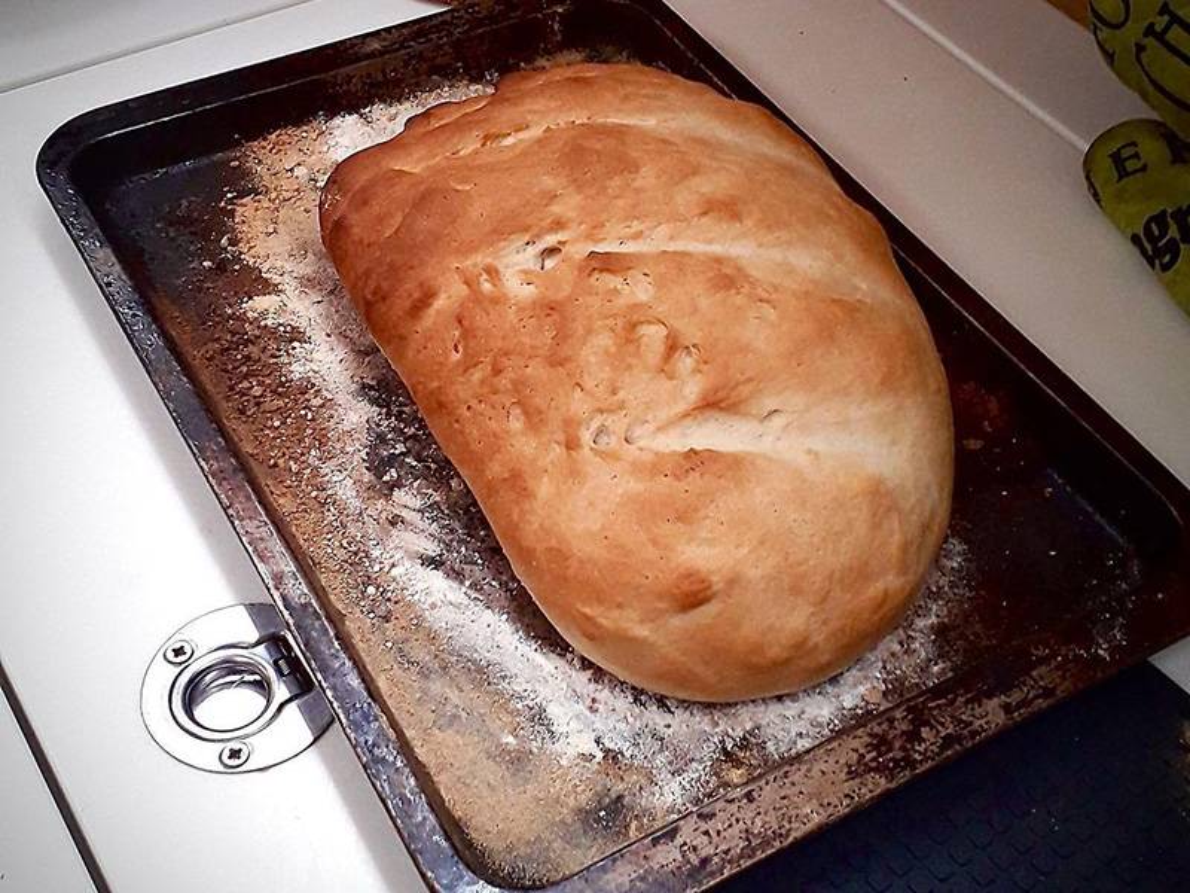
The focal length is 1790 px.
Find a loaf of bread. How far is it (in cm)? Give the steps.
Position in the image: (661, 368)
Edges: (442, 104), (879, 636)
Size in pixels = sqrt((879 - 442)^2 + (636 - 104)^2) = 688 px
Real size: about 24.0 cm
Depth = focal length * real size / size in pixels = 1790 * 24.0 / 688 = 62.4 cm
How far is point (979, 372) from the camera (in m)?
0.70
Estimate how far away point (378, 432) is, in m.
0.69
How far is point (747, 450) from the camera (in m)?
0.61
